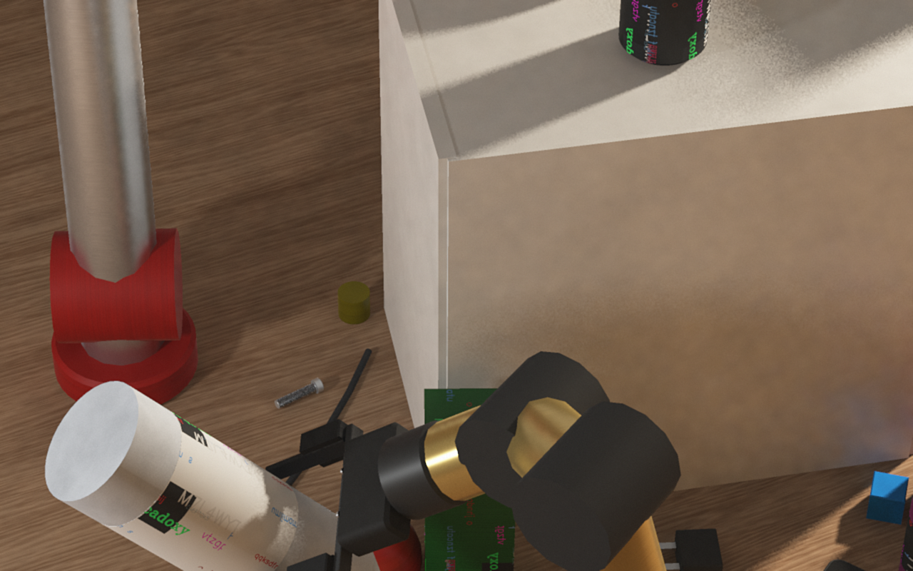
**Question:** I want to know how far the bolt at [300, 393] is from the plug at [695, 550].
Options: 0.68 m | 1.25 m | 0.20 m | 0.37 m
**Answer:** 0.37 m

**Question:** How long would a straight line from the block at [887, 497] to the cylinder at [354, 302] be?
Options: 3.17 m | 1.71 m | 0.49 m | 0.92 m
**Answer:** 0.49 m

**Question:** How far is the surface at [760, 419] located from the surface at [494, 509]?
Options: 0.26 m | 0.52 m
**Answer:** 0.26 m

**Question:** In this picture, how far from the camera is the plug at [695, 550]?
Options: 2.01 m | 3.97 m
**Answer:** 2.01 m

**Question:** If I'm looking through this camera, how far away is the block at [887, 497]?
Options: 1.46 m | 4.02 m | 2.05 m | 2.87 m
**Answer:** 2.05 m

